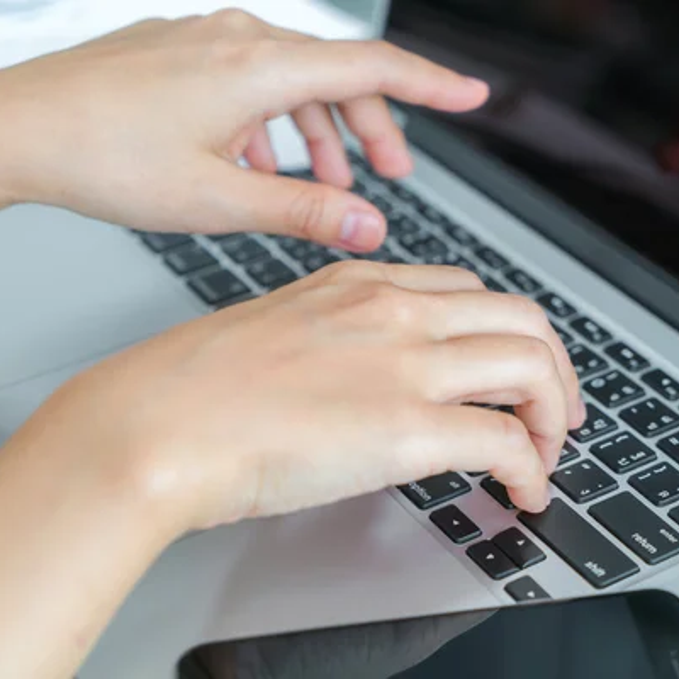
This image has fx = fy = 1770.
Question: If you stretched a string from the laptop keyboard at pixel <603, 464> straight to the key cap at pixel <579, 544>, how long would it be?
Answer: 3.8 cm

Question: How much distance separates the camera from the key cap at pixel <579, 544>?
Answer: 51.7 cm

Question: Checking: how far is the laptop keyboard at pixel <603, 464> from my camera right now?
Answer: 54.7 cm

